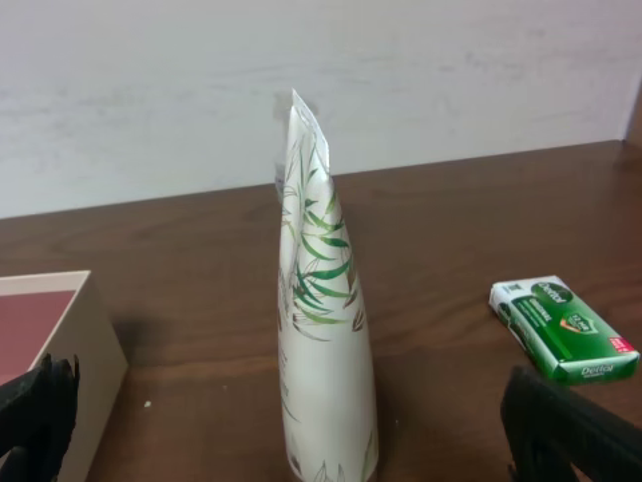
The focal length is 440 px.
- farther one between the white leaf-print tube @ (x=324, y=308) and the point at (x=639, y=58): The point at (x=639, y=58)
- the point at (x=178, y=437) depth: 27.4 cm
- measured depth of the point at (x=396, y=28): 52.2 cm
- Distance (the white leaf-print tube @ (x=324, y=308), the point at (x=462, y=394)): 17.3 cm
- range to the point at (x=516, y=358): 31.9 cm
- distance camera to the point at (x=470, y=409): 28.5 cm
